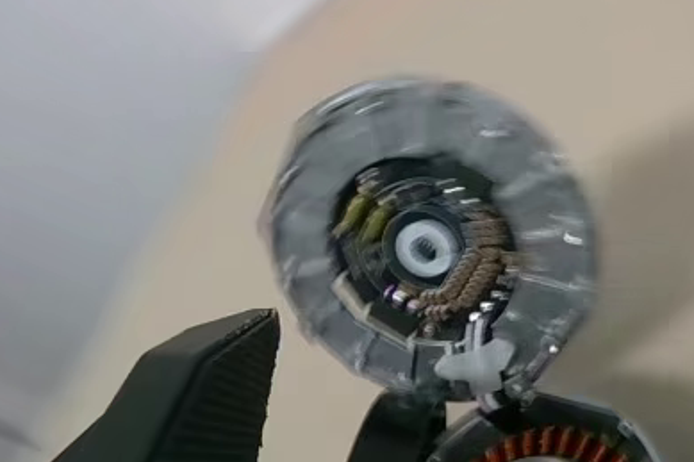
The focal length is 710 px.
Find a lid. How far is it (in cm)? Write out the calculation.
Pixel: (430, 232)
Endpoints: (295, 135), (566, 339)
Apparent span = √((566 - 295)² + (339 - 135)²) = 339 px
True span ≈ 8.3 cm
Distance = focal length × true span / apparent span = 710 × 8.3 / 339 = 17.4 cm
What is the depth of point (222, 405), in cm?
7.8
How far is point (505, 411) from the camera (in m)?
0.184
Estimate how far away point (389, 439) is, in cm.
17.7
